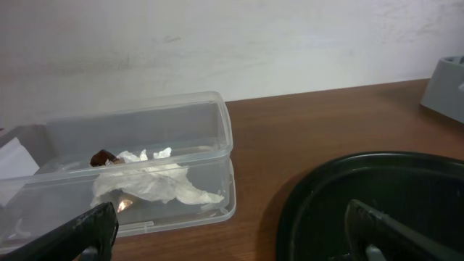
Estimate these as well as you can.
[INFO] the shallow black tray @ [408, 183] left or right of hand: right
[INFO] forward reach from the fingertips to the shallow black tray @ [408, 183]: 19 centimetres
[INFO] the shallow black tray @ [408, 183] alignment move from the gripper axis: 25 centimetres to the right, 14 centimetres down
